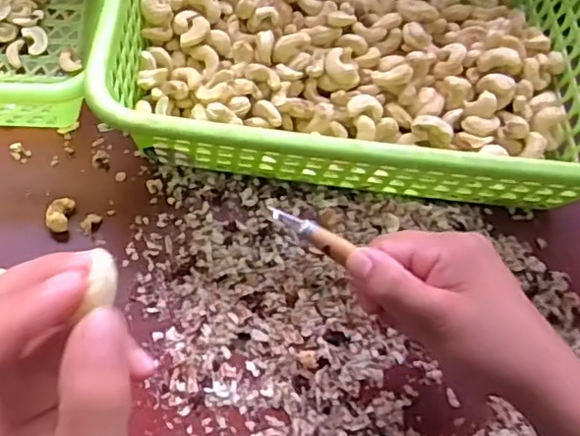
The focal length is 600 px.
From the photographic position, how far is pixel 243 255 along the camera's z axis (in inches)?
15.96

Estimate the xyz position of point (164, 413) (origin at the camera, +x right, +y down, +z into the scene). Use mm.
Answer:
(-74, 110, 354)

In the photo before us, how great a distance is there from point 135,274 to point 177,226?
0.044 m

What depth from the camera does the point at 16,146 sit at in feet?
1.330

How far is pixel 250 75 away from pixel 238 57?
0.019 m

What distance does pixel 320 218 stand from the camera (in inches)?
16.92

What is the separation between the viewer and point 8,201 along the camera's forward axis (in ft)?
1.269

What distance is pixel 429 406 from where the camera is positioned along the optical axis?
391 millimetres

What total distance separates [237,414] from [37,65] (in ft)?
0.967

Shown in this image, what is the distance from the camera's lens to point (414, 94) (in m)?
0.458

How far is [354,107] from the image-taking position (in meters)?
0.438

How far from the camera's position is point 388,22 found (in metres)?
0.476

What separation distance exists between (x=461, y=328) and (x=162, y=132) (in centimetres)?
17.6

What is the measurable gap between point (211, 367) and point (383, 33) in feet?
0.908

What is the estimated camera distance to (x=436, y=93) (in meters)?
0.462

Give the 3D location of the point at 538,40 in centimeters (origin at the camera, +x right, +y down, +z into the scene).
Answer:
(18.1, -13.7, 49.2)

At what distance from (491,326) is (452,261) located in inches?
1.25

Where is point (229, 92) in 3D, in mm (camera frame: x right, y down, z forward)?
(-44, -89, 418)
